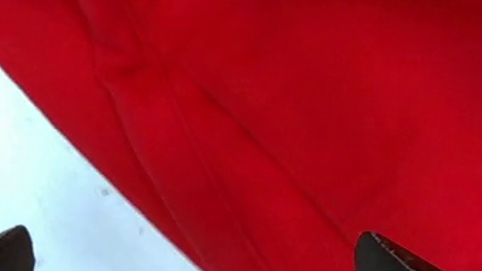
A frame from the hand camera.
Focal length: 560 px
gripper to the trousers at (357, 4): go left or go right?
Right.
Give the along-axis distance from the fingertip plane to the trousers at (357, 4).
10.9 centimetres.
